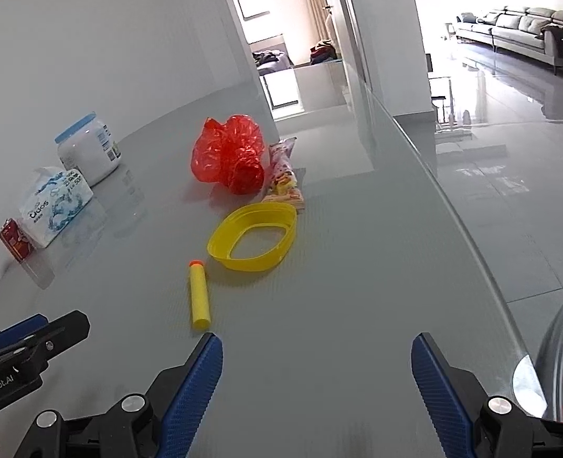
Prompt: How far off is the surface at x=177, y=336 from whoever took this picture, in inches? Digits only.
Response: 9.0

Prompt: distance from camera to the surface at x=514, y=225, in inches? Digits only.
Response: 45.6

Prompt: Which of the surface at x=287, y=12 or the surface at x=520, y=303 is the shorter distance from the camera?
Response: surface at x=520, y=303

Prompt: is the surface at x=541, y=180 further away than 130 inches from cam
(Y/N)
Response: N

Prompt: the depth at the surface at x=124, y=169, in inches? Digits only.
Response: 26.9

Prompt: i need the depth for the surface at x=215, y=186
Use inches. Digits only.
Response: 16.2

